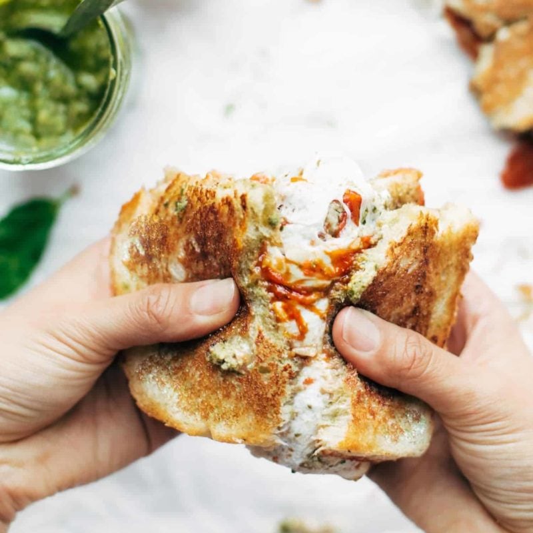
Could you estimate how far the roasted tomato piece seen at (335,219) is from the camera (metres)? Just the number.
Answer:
0.359
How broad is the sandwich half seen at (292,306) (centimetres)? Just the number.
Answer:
12.8
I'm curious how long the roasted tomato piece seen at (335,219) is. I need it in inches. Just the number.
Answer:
0.5
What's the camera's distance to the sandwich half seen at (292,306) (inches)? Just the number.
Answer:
14.2
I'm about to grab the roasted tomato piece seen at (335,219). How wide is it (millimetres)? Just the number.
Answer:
8
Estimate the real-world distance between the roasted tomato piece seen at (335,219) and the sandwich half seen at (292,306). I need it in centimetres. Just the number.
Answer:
3.6
